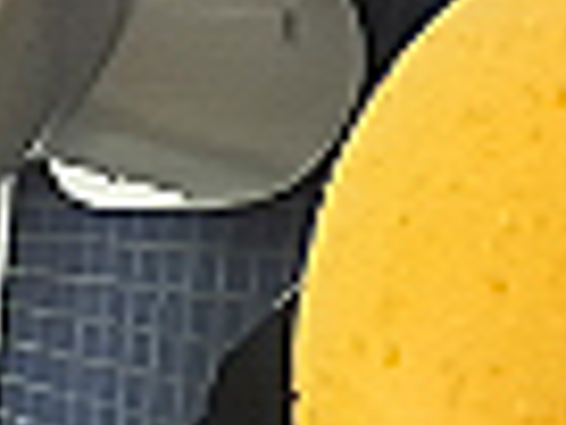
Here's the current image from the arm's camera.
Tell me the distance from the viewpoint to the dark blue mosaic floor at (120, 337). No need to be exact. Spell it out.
Nine hundred sixty-five millimetres.

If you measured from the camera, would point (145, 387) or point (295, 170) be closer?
Point (295, 170).

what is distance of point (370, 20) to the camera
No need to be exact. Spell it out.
Seven hundred fifty-eight millimetres.

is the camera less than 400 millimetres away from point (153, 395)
No.

